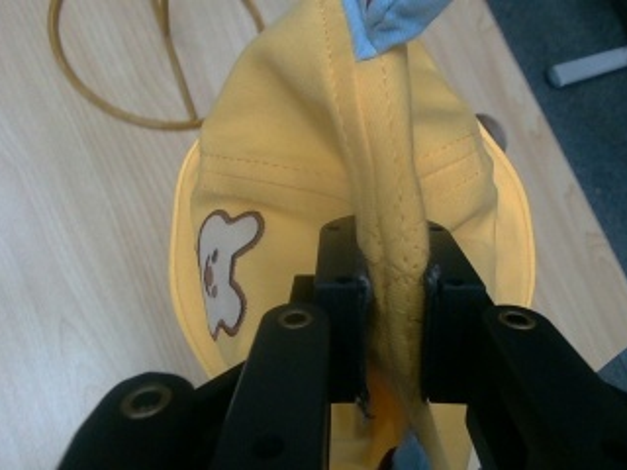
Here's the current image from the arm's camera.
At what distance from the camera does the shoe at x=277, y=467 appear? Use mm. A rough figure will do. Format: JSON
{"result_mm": null}
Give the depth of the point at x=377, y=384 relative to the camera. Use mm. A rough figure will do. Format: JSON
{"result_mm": 92}
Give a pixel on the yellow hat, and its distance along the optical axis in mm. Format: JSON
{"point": [385, 196], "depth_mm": 85}
